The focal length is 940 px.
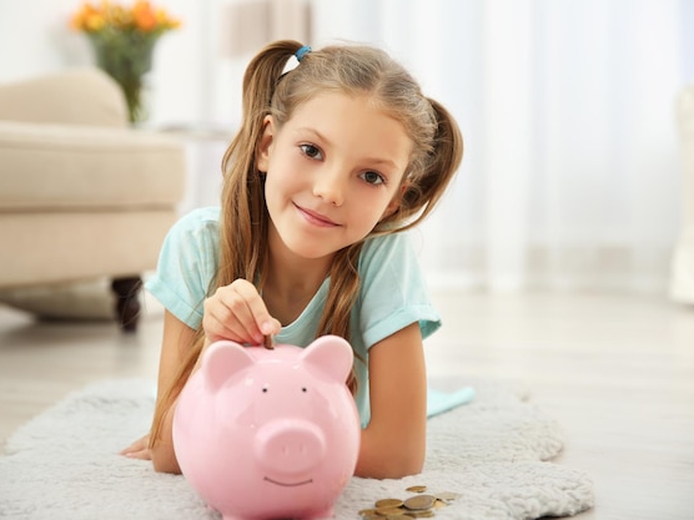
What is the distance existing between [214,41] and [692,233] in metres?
1.98

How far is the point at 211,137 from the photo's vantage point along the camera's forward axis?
3.02m

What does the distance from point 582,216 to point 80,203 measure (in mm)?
1906

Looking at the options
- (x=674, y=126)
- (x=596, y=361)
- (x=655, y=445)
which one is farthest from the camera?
(x=674, y=126)

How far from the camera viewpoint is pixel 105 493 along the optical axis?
102 centimetres

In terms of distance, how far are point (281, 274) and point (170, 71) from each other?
283 cm

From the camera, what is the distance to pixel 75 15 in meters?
3.39

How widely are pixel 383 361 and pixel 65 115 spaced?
1716 millimetres

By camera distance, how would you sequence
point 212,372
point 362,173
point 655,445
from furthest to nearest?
point 655,445, point 362,173, point 212,372

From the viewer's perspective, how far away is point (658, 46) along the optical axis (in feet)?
10.5

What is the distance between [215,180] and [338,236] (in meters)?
2.71

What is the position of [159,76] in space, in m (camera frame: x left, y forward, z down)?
(0.77, 3.84, -0.75)

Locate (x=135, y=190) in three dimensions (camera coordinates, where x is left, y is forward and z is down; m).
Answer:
(0.51, 2.25, -0.17)

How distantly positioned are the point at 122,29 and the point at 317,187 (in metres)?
2.55

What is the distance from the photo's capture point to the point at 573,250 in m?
3.37

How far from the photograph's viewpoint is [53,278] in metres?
2.10

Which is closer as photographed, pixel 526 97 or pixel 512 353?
pixel 512 353

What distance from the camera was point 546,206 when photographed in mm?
3386

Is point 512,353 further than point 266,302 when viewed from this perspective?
Yes

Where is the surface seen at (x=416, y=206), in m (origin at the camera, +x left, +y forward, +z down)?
(-0.09, 1.25, -0.07)

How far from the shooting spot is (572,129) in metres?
3.36

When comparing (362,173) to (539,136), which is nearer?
(362,173)

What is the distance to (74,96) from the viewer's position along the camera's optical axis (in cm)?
256
